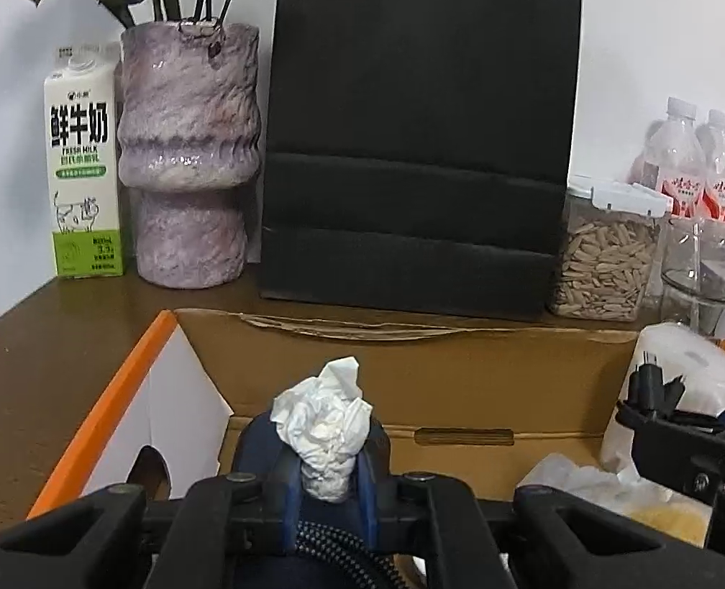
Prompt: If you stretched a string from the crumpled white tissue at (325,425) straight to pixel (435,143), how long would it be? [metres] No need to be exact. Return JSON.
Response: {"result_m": 0.35}

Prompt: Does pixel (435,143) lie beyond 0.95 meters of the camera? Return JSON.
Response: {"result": false}

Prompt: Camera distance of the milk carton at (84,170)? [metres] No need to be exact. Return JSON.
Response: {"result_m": 0.46}

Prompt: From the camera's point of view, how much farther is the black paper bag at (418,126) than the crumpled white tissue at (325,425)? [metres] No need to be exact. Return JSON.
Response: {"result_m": 0.31}

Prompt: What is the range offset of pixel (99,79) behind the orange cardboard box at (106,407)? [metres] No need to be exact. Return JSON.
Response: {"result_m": 0.26}

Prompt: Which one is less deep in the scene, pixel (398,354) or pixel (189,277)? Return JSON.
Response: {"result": "pixel (398,354)"}

